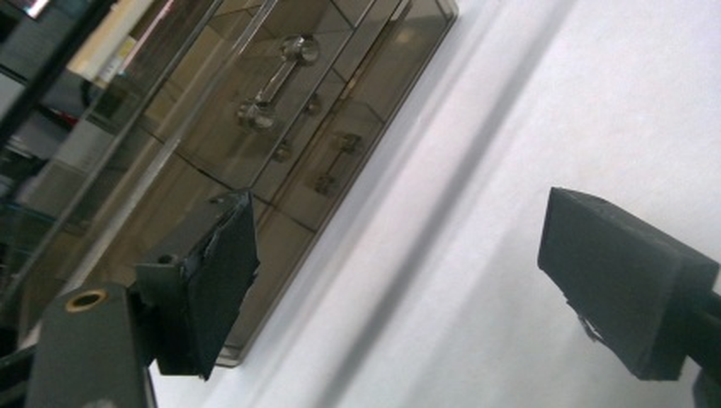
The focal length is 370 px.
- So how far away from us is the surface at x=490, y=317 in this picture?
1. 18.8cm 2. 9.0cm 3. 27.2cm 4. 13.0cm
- 4.
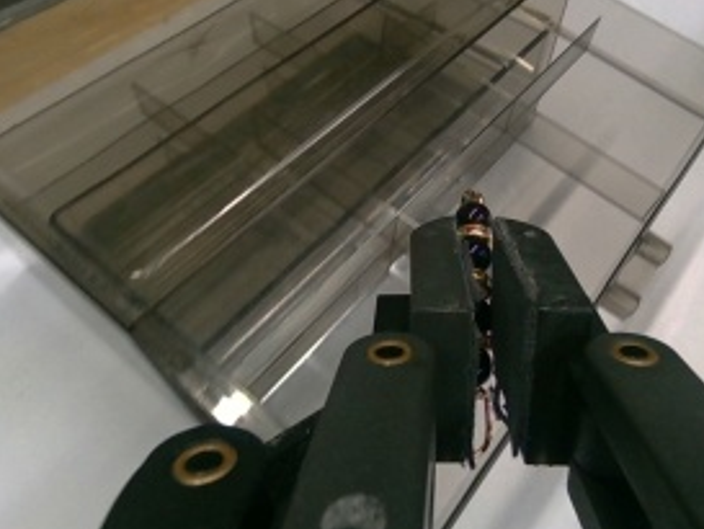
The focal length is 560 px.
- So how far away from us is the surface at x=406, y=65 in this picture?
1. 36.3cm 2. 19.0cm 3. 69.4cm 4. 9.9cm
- 2.
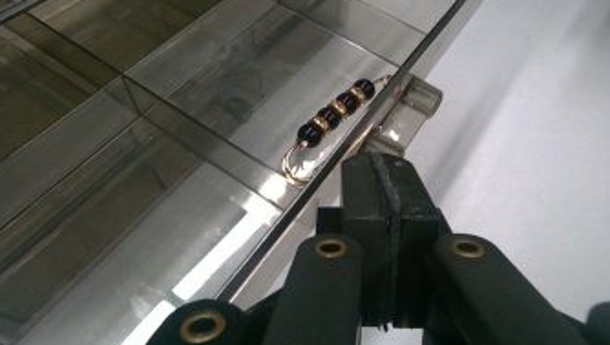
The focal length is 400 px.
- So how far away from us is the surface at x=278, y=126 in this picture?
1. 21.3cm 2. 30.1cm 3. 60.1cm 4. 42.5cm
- 1.
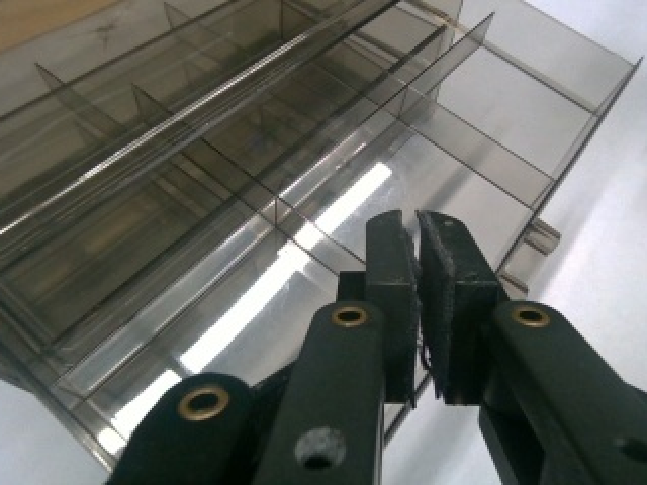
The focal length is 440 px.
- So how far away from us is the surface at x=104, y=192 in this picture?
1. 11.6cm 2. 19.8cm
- 1.
